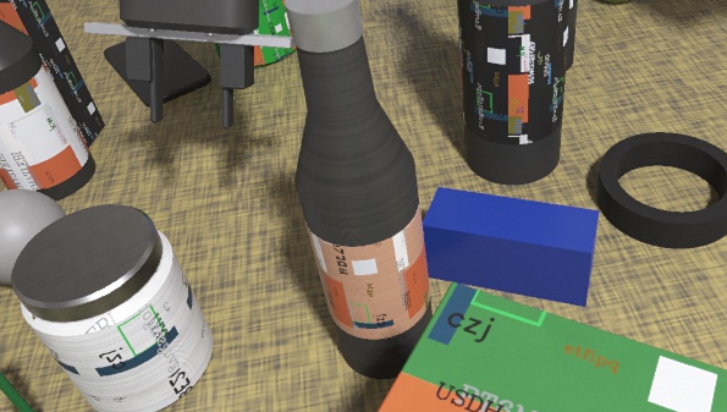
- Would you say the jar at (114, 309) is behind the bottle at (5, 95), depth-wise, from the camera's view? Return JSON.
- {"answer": false}
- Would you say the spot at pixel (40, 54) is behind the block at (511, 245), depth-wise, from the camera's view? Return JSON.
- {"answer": true}
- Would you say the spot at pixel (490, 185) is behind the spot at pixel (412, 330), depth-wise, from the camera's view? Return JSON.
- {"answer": true}
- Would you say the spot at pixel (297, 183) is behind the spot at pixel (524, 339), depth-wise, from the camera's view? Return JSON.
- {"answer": true}
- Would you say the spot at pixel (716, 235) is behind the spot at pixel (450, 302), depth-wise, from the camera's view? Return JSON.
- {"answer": true}
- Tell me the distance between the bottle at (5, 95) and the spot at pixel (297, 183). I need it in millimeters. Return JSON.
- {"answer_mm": 298}
